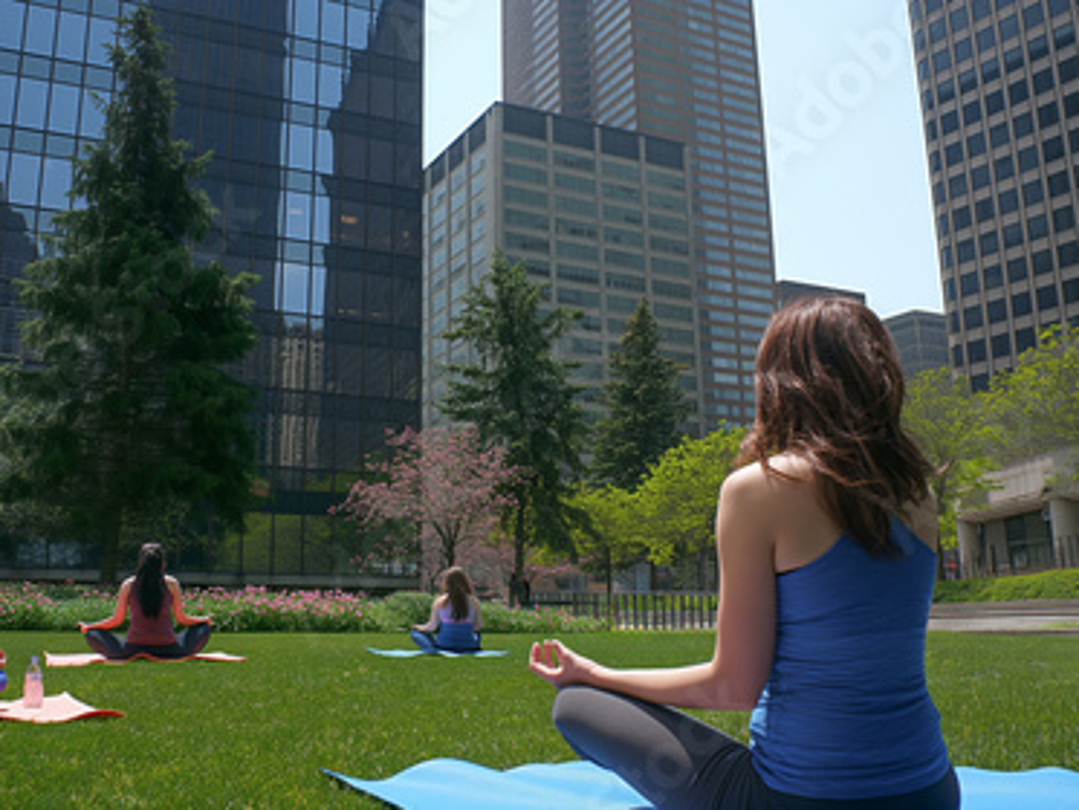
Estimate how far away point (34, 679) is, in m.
5.91
